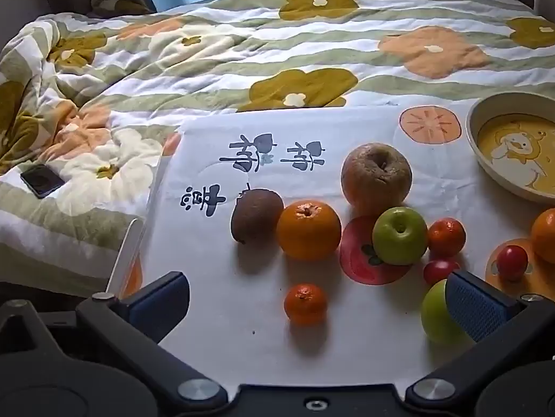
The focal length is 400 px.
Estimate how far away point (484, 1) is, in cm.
120.1
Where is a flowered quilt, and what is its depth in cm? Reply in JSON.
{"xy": [89, 98], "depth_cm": 101.0}
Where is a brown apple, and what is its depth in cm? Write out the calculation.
Location: (375, 171)
Edges: (343, 191), (408, 163)
Span in pixels = √((408 − 343)² + (191 − 163)²) = 71 px
True span ≈ 7.1 cm
Depth = focal length × true span / span in pixels = 400 × 7.1 / 71 = 40.0 cm
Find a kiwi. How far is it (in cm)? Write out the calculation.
Location: (256, 215)
Edges: (246, 243), (265, 189)
Span in pixels = √((265 − 246)² + (243 − 189)²) = 57 px
True span ≈ 5.8 cm
Depth = focal length × true span / span in pixels = 400 × 5.8 / 57 = 40.7 cm
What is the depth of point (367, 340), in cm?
32.2
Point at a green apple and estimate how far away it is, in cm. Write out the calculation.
Location: (398, 237)
Edges: (399, 207), (399, 265)
Span in pixels = 265 − 207 = 58 px
True span ≈ 5.2 cm
Depth = focal length × true span / span in pixels = 400 × 5.2 / 58 = 35.9 cm
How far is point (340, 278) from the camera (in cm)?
36.7
